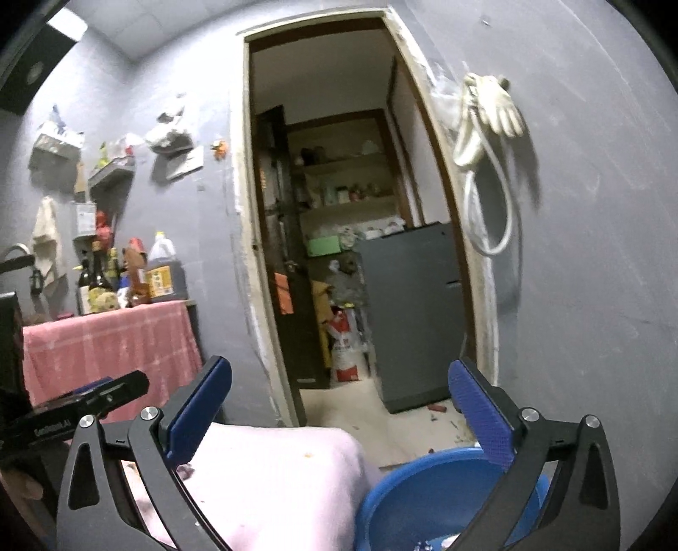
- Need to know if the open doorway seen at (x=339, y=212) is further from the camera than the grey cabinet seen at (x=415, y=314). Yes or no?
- Yes.
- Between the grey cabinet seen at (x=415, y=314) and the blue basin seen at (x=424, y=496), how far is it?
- Approximately 84.7 centimeters.
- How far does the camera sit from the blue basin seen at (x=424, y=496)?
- Approximately 31.7 centimeters.
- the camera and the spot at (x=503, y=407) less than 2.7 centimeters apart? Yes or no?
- No.
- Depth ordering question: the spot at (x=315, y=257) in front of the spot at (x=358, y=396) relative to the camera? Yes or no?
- No.
